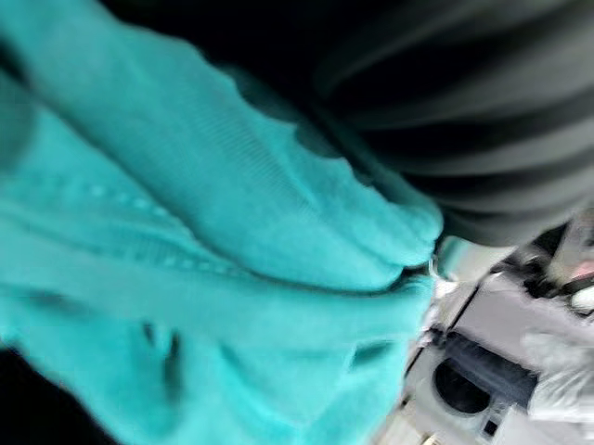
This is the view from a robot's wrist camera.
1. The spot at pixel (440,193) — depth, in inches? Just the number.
3.4
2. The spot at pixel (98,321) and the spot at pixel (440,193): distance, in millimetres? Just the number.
104
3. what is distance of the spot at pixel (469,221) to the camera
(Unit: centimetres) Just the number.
9.7
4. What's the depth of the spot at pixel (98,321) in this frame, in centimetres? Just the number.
7.6
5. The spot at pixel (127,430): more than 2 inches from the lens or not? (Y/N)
Y
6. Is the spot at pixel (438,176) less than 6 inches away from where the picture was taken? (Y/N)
Y
